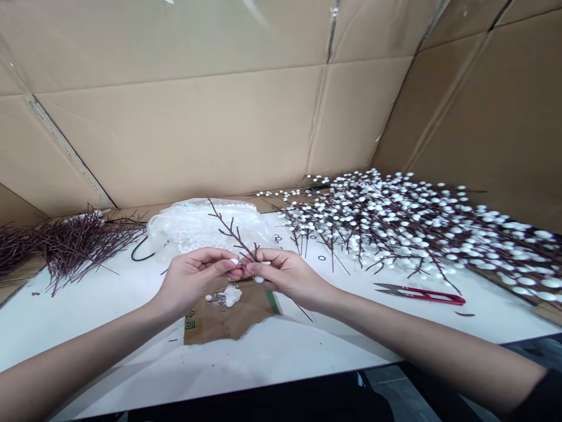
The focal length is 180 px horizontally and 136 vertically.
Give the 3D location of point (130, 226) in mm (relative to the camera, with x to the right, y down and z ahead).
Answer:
(-423, 60, 430)

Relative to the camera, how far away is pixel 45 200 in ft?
1.283

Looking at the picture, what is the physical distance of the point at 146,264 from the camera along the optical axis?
1.096 feet

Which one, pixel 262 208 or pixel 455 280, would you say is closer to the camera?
pixel 455 280

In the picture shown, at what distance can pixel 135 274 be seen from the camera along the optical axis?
0.306 meters

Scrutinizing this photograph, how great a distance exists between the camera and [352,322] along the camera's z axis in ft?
0.779

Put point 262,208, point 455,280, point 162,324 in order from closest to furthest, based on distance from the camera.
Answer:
point 162,324 < point 455,280 < point 262,208

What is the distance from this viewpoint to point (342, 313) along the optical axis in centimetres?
23.3

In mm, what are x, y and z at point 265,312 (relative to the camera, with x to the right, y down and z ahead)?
(-25, 203, 283)

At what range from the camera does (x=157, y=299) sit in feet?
0.589

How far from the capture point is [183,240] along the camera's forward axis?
396 mm

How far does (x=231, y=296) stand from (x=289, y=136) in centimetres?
58.4

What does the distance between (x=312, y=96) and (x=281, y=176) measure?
300 millimetres

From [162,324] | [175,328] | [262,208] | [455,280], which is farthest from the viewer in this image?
[262,208]

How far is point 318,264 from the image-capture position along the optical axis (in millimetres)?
394

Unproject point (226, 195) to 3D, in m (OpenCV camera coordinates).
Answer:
(-0.202, -0.078, 0.662)

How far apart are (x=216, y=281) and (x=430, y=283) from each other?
1.145 feet

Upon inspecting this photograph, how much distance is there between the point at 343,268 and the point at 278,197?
336mm

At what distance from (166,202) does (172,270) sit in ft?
1.579

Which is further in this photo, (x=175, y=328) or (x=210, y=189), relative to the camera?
(x=210, y=189)

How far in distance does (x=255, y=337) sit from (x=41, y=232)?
1.840 ft

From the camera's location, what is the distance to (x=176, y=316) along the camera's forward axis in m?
0.183

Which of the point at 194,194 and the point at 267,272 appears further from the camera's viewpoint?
the point at 194,194
